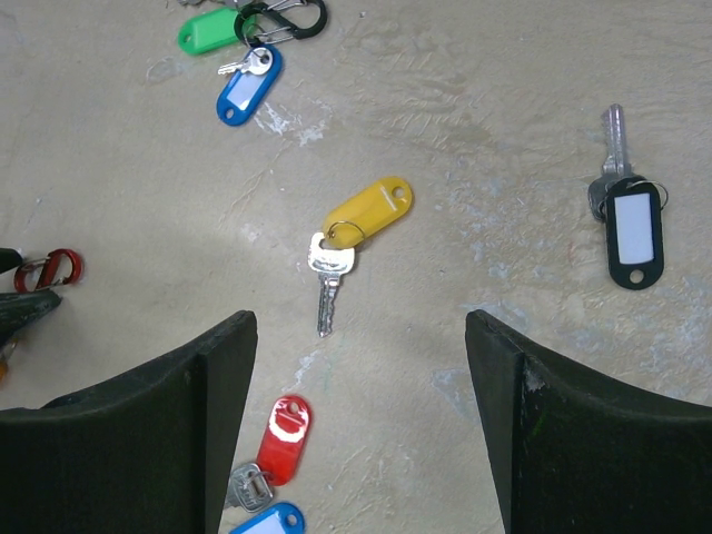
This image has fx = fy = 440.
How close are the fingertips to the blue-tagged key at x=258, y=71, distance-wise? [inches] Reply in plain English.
The Euclidean distance from the gripper fingertips to the blue-tagged key at x=258, y=71 is 6.4 in.
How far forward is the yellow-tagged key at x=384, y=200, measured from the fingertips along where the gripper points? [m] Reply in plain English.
The remaining forward travel before the fingers are even with the yellow-tagged key at x=384, y=200 is 0.083 m.
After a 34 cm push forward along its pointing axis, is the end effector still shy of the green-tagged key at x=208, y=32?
Nope
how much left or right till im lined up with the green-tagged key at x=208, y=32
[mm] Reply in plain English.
Taken left-right from the claw, the green-tagged key at x=208, y=32 is located 86 mm left.
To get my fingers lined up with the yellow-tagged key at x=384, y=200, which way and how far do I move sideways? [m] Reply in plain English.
Laterally, the yellow-tagged key at x=384, y=200 lies away from the gripper tips by 0.012 m right.
